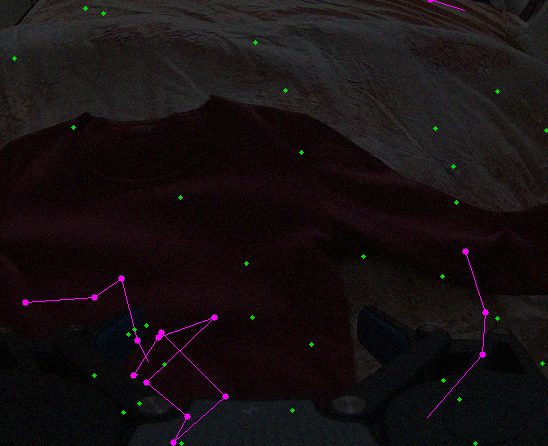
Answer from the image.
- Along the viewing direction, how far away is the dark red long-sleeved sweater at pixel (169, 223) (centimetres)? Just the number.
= 32.6
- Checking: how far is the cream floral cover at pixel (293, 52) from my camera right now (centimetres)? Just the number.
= 46.6
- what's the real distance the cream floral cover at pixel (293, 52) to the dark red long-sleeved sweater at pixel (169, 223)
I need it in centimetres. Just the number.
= 32.8
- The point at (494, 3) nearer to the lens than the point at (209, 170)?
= Nope
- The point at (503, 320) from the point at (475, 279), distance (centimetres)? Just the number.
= 7.1
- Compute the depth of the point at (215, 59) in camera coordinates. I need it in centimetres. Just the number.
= 41.7
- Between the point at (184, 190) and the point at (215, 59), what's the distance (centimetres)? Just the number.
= 20.8
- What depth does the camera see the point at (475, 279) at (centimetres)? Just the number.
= 33.7
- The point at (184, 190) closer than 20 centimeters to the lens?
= Nope
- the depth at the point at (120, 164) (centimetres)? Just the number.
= 34.0
